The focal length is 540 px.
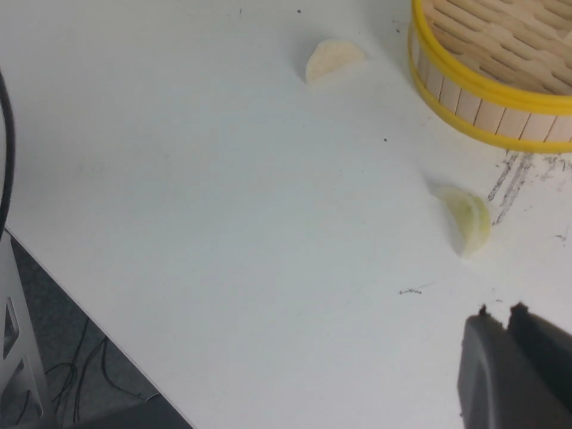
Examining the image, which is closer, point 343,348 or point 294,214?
point 343,348

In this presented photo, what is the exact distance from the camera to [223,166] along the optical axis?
1.615 ft

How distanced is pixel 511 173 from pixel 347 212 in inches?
5.41

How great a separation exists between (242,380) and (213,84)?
28.8cm

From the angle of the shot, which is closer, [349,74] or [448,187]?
[448,187]

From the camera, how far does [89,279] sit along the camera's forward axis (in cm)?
46.4

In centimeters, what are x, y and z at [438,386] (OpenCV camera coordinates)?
(10.8, 12.2, 38.2)

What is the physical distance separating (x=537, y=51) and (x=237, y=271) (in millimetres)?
308

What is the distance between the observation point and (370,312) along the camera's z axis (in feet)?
1.355

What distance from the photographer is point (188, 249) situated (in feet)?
1.511

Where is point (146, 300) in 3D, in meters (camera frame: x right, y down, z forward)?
(-0.116, 0.071, 0.447)

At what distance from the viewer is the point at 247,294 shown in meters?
0.434

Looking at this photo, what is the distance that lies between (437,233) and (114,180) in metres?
0.293

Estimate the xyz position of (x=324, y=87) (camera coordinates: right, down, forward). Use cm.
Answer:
(3.6, -12.0, 51.3)

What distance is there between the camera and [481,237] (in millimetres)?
414

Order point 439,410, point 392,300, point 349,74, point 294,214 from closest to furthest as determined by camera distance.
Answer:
point 439,410 → point 392,300 → point 294,214 → point 349,74

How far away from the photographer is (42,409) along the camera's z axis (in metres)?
0.613

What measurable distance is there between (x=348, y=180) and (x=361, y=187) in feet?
0.042

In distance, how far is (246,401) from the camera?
0.399m

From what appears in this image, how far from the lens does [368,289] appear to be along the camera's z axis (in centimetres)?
42.1

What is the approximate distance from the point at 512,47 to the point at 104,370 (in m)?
1.032

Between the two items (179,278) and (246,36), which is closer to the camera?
(179,278)

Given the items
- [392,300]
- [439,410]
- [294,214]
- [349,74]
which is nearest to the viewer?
[439,410]
